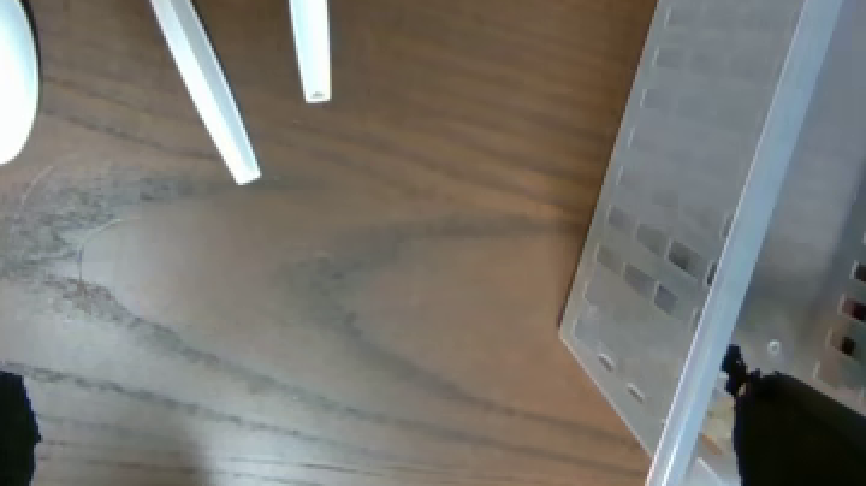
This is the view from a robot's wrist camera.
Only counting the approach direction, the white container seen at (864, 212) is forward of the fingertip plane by 18 cm.
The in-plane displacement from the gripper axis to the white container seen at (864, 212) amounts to 18 cm right and 8 cm down.
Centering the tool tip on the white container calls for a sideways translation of 18 cm right.
